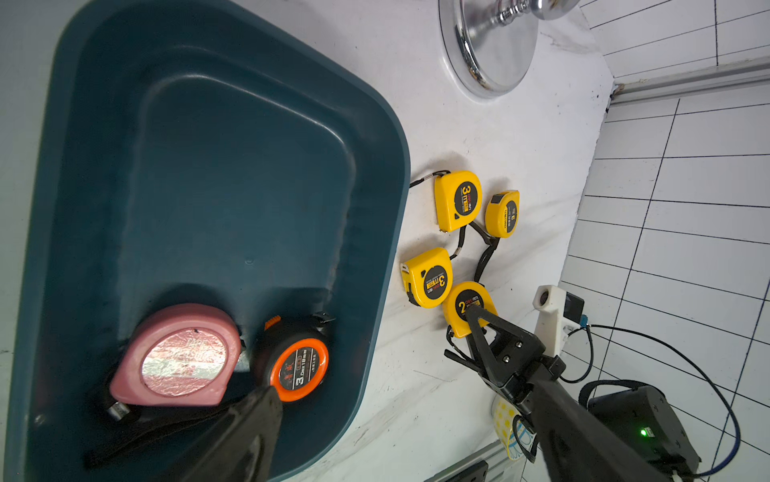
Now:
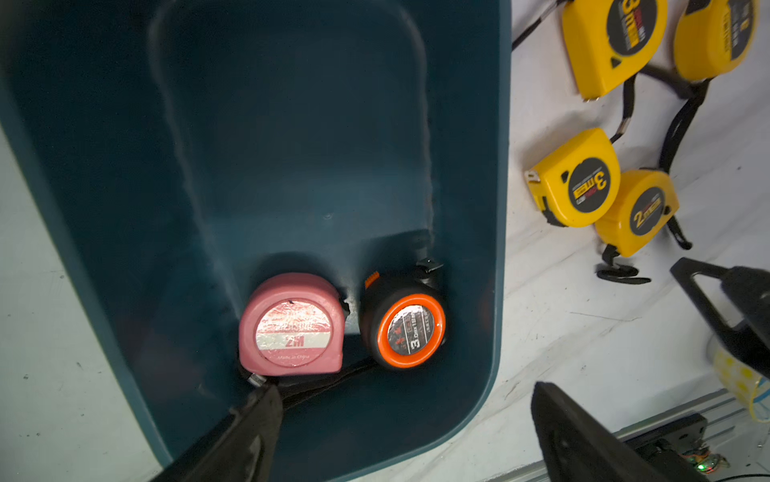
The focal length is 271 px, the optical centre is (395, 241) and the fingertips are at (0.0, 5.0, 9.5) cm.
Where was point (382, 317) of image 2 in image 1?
[280, 354]
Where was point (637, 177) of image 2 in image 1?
[460, 282]
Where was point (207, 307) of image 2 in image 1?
[91, 324]
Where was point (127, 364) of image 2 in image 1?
[33, 366]
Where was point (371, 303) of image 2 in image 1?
[270, 342]
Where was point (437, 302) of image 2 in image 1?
[325, 347]
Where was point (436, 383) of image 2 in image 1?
[308, 417]
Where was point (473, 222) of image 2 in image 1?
[363, 291]
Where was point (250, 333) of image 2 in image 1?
[139, 356]
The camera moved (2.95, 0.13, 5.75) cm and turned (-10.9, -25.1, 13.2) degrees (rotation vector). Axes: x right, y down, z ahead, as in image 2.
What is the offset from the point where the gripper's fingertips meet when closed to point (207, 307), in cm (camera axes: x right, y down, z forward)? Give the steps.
Match in image 1: (91, 324)
Lens distortion: small
With the camera's turn undone = (91, 324) rotated by (10.9, 25.1, -13.2) degrees = (298, 291)
Disparity in x = 298 - 207 = 91 px
Pixels from centre = 298 - 395 = -97 px
Depth = (focal length · move right - pixels from centre · move ahead) / disparity = (271 · 2.95 - (-97) · 5.75) / 91 = (799.45 - (-557.75)) / 91 = 1357.2 / 91 = 14.9 cm
Right of the camera ≈ -10.4 cm
Down from the camera ≈ 3.4 cm
From the fingertips = (right, down, depth) - fingertips = (-10.4, 3.4, 14.9) - (0.0, 5.0, 9.5) = (-10.4, -1.6, 5.4) cm
Between the fingers? no
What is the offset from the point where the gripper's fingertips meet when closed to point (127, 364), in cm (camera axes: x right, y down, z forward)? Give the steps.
Match in image 1: (33, 366)
Lens distortion: small
With the camera's turn undone = (33, 366) rotated by (10.9, 25.1, -13.2) degrees = (279, 320)
Disparity in x = 279 - 127 = 152 px
Pixels from centre = 279 - 395 = -116 px
Depth = (focal length · move right - pixels from centre · move ahead) / disparity = (271 · 2.95 - (-116) · 5.75) / 152 = (799.45 - (-667)) / 152 = 1466.45 / 152 = 9.6 cm
Right of the camera ≈ -9.5 cm
Down from the camera ≈ 4.1 cm
From the fingertips = (right, down, depth) - fingertips = (-9.5, 4.1, 9.6) - (0.0, 5.0, 9.5) = (-9.5, -0.9, 0.1) cm
Between the fingers? no
